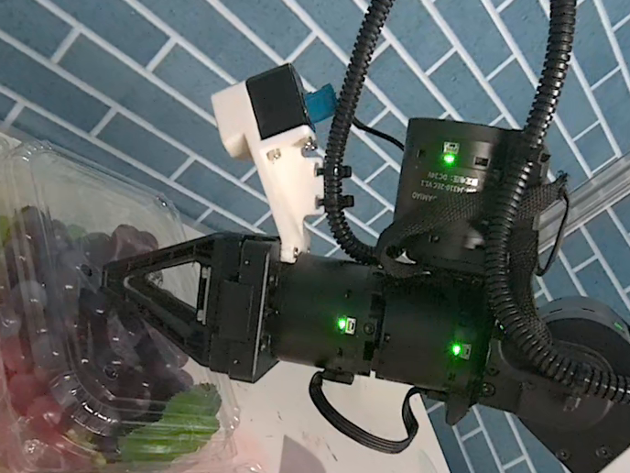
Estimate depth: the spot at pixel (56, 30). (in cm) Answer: Approx. 48.8 centimetres.
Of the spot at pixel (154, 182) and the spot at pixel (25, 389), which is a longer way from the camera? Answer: The spot at pixel (154, 182).
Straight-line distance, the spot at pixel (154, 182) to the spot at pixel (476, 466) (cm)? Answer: Approx. 55.1 centimetres.
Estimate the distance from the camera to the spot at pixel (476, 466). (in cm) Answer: Approx. 81.8 centimetres.
